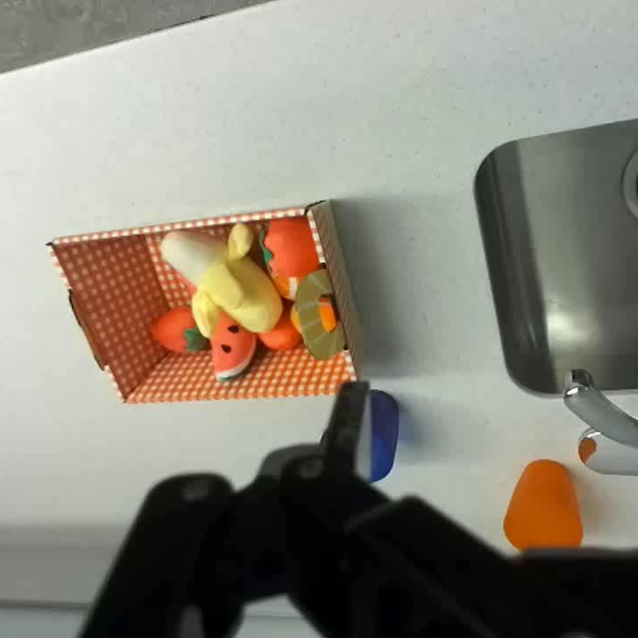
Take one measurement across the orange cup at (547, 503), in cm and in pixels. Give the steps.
True size ≈ 6.7 cm
Edge pixels: (509, 506), (576, 502)
Size in pixels = sqrt((576 - 509)^2 + (506 - 502)^2) = 67 px
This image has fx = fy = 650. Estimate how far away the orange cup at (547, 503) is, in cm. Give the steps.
Depth = focal length * true size / size in pixels = 650 * 6.7 / 67 = 65.0 cm
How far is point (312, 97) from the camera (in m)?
0.580
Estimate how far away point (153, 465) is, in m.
0.853
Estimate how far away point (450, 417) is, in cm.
71.0
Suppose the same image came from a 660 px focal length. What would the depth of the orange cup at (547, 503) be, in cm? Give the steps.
Depth = focal length * true size / size in pixels = 660 * 6.7 / 67 = 66.0 cm
